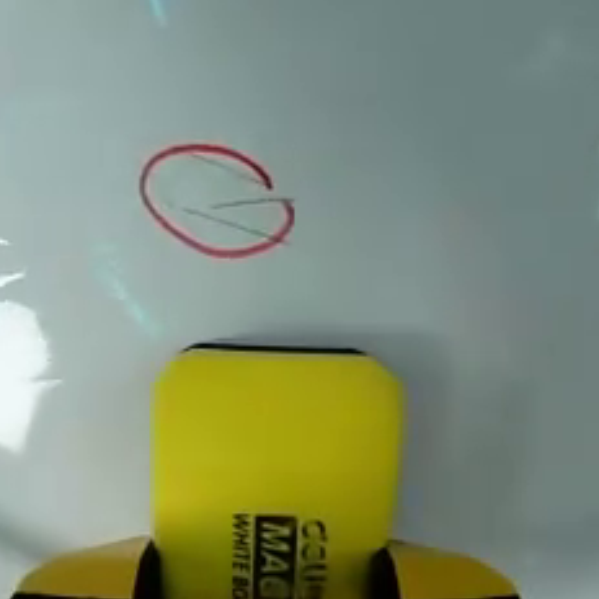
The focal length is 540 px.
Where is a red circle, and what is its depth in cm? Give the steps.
Location: (215, 197)
Edge pixels: (165, 151), (264, 250)
Size in the image = √((264 - 165)² + (250 - 151)²) = 140 px
Physical size ≈ 3.5 cm
Distance from the camera = focal length · physical size / size in the image = 540 · 3.5 / 140 = 13.5 cm
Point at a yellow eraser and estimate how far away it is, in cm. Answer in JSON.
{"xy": [274, 558], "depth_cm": 10.7}
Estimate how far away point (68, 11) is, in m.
0.130
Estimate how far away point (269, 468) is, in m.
0.109
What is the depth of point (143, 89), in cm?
13.0
